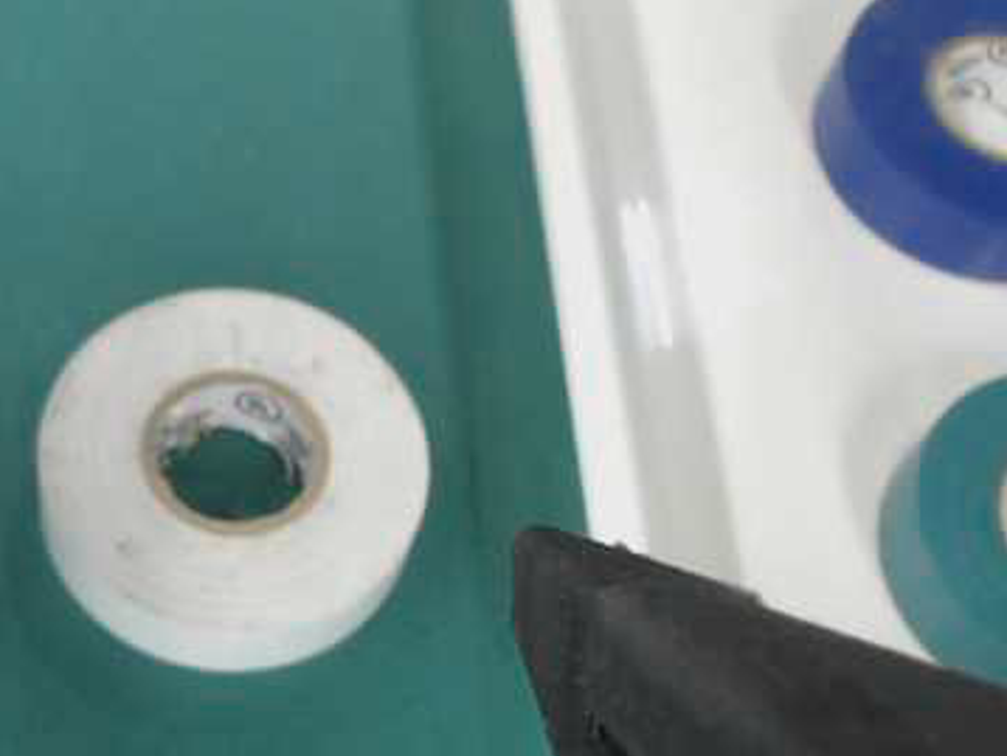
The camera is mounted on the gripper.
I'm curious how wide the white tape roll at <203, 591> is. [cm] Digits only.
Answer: 7.3
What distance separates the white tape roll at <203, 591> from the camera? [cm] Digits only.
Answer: 33.3
